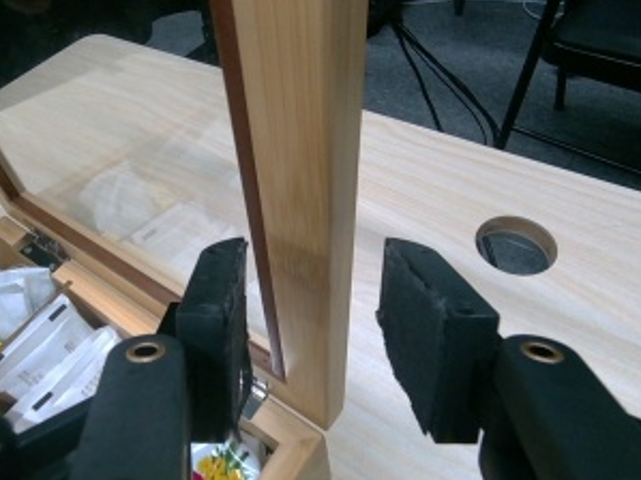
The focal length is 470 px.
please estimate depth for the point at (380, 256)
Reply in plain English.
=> That's 32 centimetres.
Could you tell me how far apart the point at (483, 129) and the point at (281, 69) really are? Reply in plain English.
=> Close to 138 centimetres.
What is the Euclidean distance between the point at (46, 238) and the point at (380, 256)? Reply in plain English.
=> Straight line: 21 centimetres.
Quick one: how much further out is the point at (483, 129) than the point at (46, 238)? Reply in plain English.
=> The point at (483, 129) is 110 centimetres farther back.
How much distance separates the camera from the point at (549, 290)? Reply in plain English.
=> Maybe 30 centimetres.
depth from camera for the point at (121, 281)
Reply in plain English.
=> It's 22 centimetres away.
